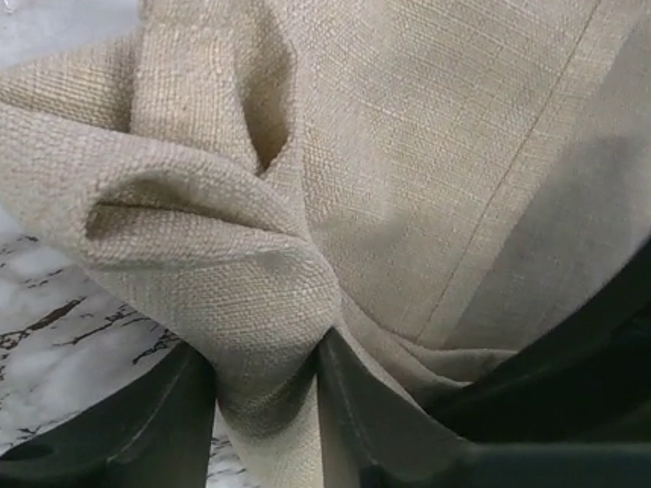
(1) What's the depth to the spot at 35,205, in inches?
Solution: 3.8 inches
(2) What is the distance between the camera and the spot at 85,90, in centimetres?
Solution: 10.8 centimetres
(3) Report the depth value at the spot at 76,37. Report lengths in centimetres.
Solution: 11.6 centimetres
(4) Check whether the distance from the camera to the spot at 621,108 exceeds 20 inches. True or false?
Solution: false
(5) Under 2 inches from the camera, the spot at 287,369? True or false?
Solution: false
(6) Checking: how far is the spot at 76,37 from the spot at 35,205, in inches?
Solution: 1.5 inches
